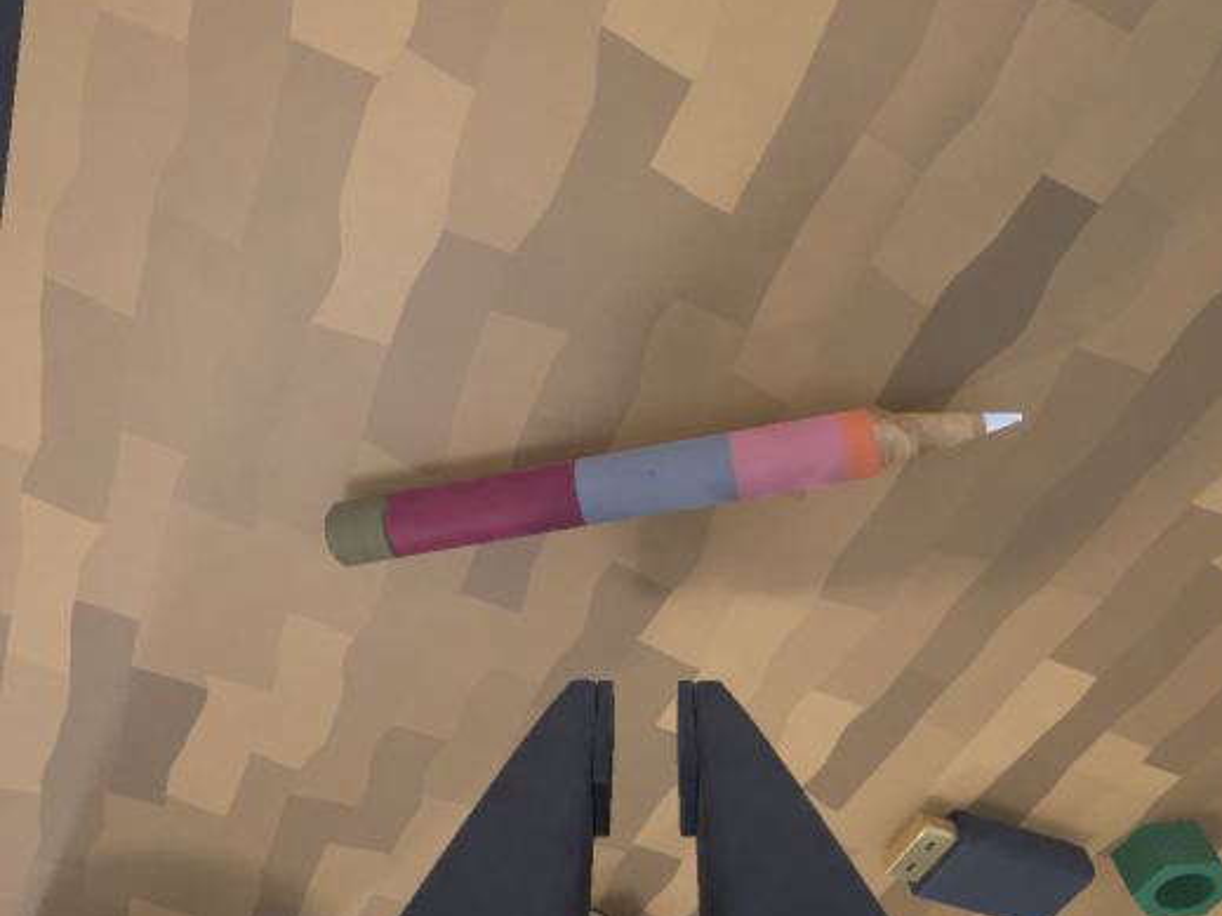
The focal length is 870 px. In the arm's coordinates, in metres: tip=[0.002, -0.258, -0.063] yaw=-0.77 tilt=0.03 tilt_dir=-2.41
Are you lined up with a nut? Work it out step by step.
Nut: at (1169, 858)
Spot straight below the gripper: (646, 606)
Offset right in the picture ≈ 0.109 m
Offset up in the picture ≈ -0.060 m
Picture right, in the arm's axes = (cos(yaw), sin(yaw)) = (cos(-0.77), sin(-0.77)) = (0.718, -0.696)
Picture up, in the arm's axes = (-sin(yaw), cos(yaw)) = (0.696, 0.718)
Move = offset right × picture right + offset up × picture up = 0.109 × (0.718, -0.696) + (-0.060) × (0.696, 0.718) = (0.037, -0.119) m
Target = tip + move = (0.002, -0.258) + (0.037, -0.119) = (0.039, -0.377) m
Distance to move = √(0.037² + (-0.119)²) = 0.125 m
Lined up (within 0.02 m)? 0.125 ≥ 0.02, so no
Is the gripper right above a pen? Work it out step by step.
Pen: at (643, 481)
Spot straight below the gripper: (646, 606)
Offset right in the picture ≈ 0.000 m
Offset up in the picture ≈ 0.033 m
Picture right, in the arm's axes = (cos(yaw), sin(yaw)) = (cos(-0.77), sin(-0.77)) = (0.718, -0.696)
Picture up, in the arm's axes = (-sin(yaw), cos(yaw)) = (0.696, 0.718)
Move = offset right × picture right + offset up × picture up = 0.000 × (0.718, -0.696) + 0.033 × (0.696, 0.718) = (0.023, 0.024) m
Target = tip + move = (0.002, -0.258) + (0.023, 0.024) = (0.025, -0.234) m
Distance to move = √(0.023² + 0.024²) = 0.033 m
Lined up (within 0.02 m)? 0.033 ≥ 0.02, so no
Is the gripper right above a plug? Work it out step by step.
Plug: at (990, 867)
Spot straight below the gripper: (646, 606)
Offset right in the picture ≈ 0.073 m
Offset up in the picture ≈ -0.062 m
Picture right, in the arm's axes = (cos(yaw), sin(yaw)) = (cos(-0.77), sin(-0.77)) = (0.718, -0.696)
Picture up, in the arm's axes = (-sin(yaw), cos(yaw)) = (0.696, 0.718)
Move = offset right × picture right + offset up × picture up = 0.073 × (0.718, -0.696) + (-0.062) × (0.696, 0.718) = (0.009, -0.095) m
Target = tip + move = (0.002, -0.258) + (0.009, -0.095) = (0.011, -0.353) m
Distance to move = √(0.009² + (-0.095)²) = 0.095 m
Lined up (within 0.02 m)? 0.095 ≥ 0.02, so no
